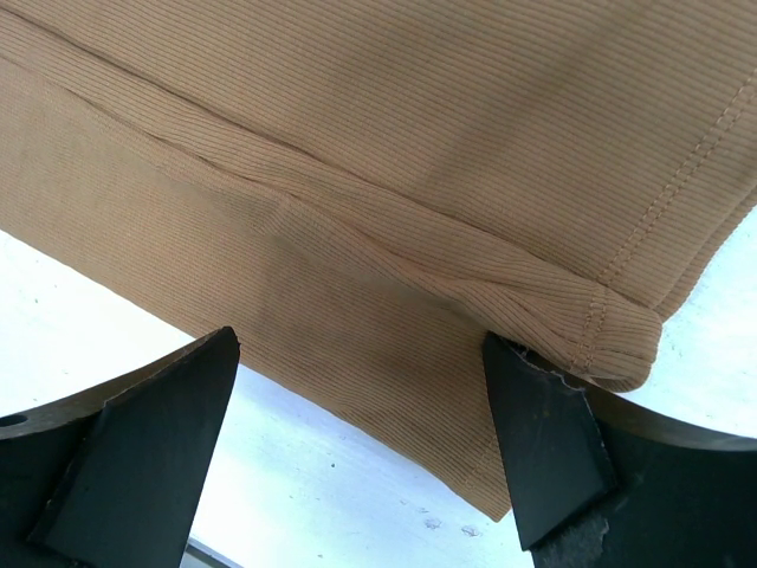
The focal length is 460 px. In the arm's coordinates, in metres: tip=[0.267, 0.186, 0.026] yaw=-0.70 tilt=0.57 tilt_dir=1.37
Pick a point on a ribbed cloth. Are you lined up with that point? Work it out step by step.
Ribbed cloth: at (363, 184)
Going straight down, the gripper lands at: (370, 327)
Error right in the picture ≈ -0.002 m
Error up in the picture ≈ 0.048 m
Picture right, in the arm's axes = (cos(yaw), sin(yaw)) = (cos(-0.70), sin(-0.70)) = (0.765, -0.644)
Picture up, in the arm's axes = (-sin(yaw), cos(yaw)) = (0.644, 0.765)
Move = error right · picture right + error up · picture up = -0.002 · (0.765, -0.644) + 0.048 · (0.644, 0.765) = (0.029, 0.038) m
Goal = tip + move = (0.267, 0.186) + (0.029, 0.038) = (0.296, 0.224) m
Length of the move = √(0.029² + 0.038²) = 0.048 m
Lined up (within 0.02 m)? 0.048 ≥ 0.02, so no
